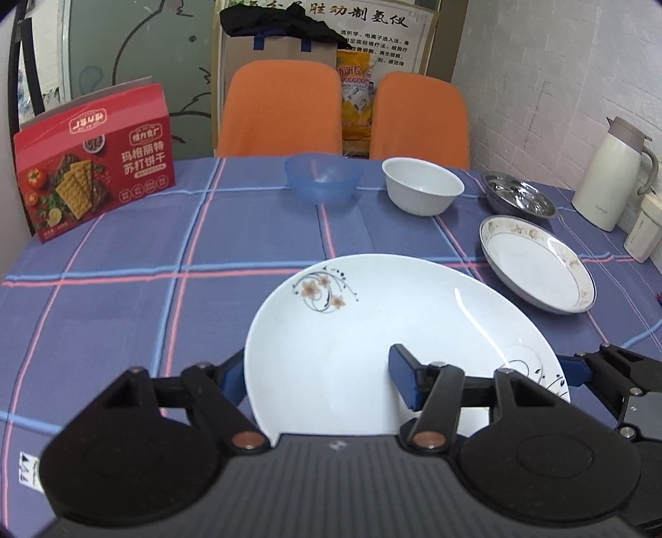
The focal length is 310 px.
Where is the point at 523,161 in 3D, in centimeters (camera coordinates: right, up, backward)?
(61.7, 39.1, -86.7)

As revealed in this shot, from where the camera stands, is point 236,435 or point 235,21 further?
point 235,21

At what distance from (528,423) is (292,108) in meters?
0.911

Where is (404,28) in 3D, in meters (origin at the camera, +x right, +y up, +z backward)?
(0.273, 1.082, -1.009)

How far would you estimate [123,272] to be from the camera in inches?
10.09

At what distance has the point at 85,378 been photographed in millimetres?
170

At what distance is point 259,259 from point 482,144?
113.0 cm

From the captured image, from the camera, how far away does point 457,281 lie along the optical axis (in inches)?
7.67

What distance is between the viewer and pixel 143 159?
0.331 meters

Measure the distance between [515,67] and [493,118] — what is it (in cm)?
23.9

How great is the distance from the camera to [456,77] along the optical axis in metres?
1.150

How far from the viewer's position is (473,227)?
0.403m

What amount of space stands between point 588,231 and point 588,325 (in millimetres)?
328

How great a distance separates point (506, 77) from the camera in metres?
0.845

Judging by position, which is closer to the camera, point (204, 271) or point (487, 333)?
point (487, 333)

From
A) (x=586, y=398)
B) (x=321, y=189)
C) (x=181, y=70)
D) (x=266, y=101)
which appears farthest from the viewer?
(x=181, y=70)

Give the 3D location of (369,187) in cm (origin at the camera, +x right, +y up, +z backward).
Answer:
(4.1, 13.0, -44.1)

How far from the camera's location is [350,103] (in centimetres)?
112.0

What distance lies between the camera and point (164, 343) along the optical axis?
0.211m

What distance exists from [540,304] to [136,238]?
1.463ft

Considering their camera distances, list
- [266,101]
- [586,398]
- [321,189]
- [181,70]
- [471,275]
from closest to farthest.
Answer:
[586,398], [471,275], [321,189], [266,101], [181,70]

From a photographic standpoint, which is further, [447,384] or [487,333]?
[487,333]

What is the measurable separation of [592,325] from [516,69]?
98.8 cm
